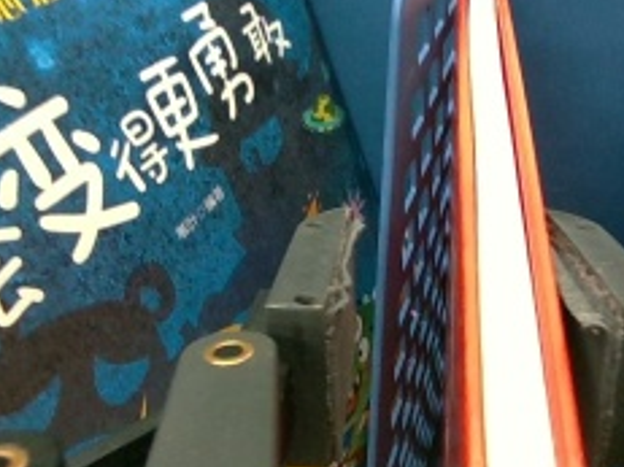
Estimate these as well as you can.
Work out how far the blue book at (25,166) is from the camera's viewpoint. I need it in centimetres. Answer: 13.1 cm.
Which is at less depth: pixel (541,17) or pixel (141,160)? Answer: Pixel (141,160).
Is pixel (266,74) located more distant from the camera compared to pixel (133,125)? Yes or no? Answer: Yes.
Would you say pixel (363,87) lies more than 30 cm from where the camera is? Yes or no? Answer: No.
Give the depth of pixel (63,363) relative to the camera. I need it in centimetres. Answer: 13.9 cm.
